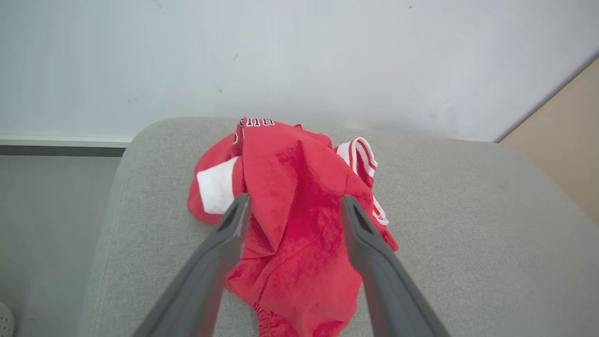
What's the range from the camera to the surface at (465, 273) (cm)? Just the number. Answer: 26.9
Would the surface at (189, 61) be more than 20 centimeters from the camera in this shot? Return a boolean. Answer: True
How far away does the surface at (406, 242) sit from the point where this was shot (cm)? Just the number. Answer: 27.4
